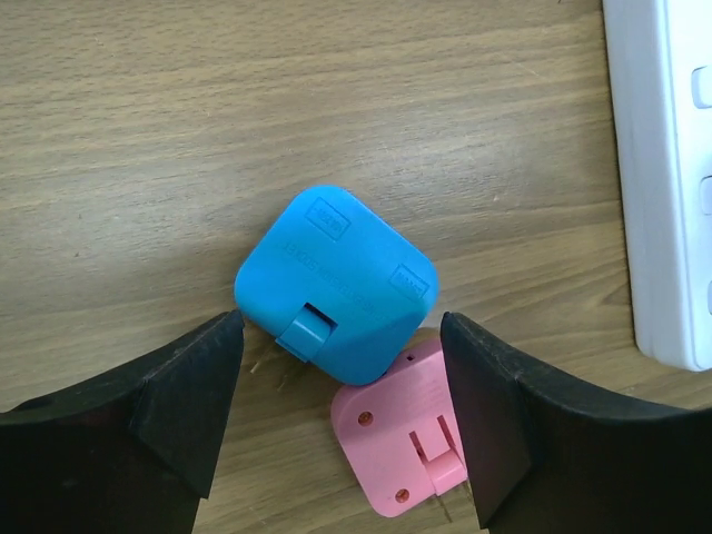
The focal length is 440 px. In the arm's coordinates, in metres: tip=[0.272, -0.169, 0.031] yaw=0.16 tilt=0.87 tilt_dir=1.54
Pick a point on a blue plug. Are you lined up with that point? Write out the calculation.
Blue plug: pixel (334, 284)
Going straight down, the gripper lands at: (342, 320)
Gap right in the picture ≈ -0.003 m
Gap up in the picture ≈ 0.013 m
Picture right, in the arm's axes = (cos(yaw), sin(yaw)) = (cos(0.16), sin(0.16)) = (0.987, 0.159)
Picture up, in the arm's axes = (-sin(yaw), cos(yaw)) = (-0.159, 0.987)
Move = gap right × picture right + gap up × picture up = -0.003 × (0.987, 0.159) + 0.013 × (-0.159, 0.987) = (-0.005, 0.012) m
Target = tip + move = (0.272, -0.169) + (-0.005, 0.012) = (0.267, -0.157) m
Length of the move = √((-0.005)² + 0.012²) = 0.013 m
Lined up (within 0.02 m)? 0.013 < 0.02, so yes
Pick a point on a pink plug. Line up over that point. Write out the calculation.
Pink plug: pixel (406, 439)
Going straight down, the gripper lands at: (342, 320)
Gap right in the picture ≈ 0.027 m
Gap up in the picture ≈ -0.048 m
Picture right, in the arm's axes = (cos(yaw), sin(yaw)) = (cos(0.16), sin(0.16)) = (0.987, 0.159)
Picture up, in the arm's axes = (-sin(yaw), cos(yaw)) = (-0.159, 0.987)
Move = gap right × picture right + gap up × picture up = 0.027 × (0.987, 0.159) + (-0.048) × (-0.159, 0.987) = (0.034, -0.043) m
Target = tip + move = (0.272, -0.169) + (0.034, -0.043) = (0.306, -0.212) m
Length of the move = √(0.034² + (-0.043)²) = 0.055 m
Lined up before moving (within 0.02 m)? 0.055 ≥ 0.02, so no
